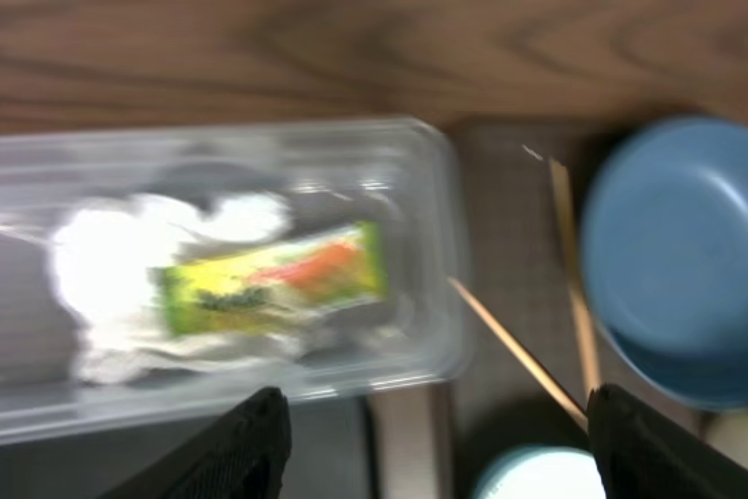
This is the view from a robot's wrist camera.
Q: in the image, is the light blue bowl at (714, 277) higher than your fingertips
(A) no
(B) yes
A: B
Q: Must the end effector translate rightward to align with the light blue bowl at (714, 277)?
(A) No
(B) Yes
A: B
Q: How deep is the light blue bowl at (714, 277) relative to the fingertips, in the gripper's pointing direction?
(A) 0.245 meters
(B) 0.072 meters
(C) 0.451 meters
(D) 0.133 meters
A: A
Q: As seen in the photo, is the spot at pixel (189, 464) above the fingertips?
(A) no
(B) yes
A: A
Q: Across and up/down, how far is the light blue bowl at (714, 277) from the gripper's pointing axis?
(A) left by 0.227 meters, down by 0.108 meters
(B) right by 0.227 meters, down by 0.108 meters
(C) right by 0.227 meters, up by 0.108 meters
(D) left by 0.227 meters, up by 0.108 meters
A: B
